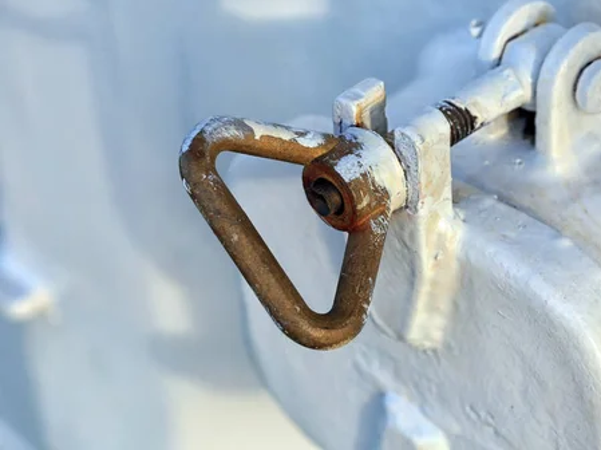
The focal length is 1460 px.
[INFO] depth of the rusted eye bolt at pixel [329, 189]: 69.2 cm
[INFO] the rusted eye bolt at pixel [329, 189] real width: 11.5 cm
